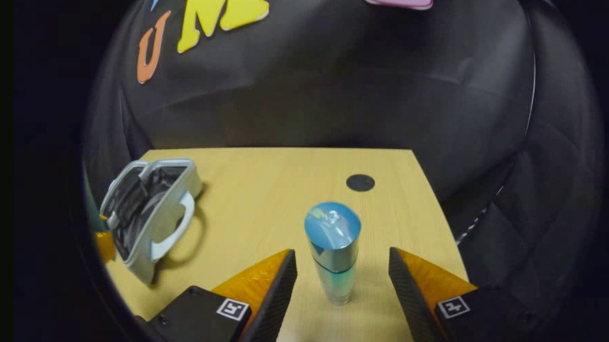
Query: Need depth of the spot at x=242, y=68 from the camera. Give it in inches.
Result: 19.0
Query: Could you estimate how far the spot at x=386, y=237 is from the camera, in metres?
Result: 0.291
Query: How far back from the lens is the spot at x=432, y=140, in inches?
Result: 19.0
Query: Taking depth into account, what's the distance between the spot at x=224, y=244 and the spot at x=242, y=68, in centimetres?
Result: 46.0
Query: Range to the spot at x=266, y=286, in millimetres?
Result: 102
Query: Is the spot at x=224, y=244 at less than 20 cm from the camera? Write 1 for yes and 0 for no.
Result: 0
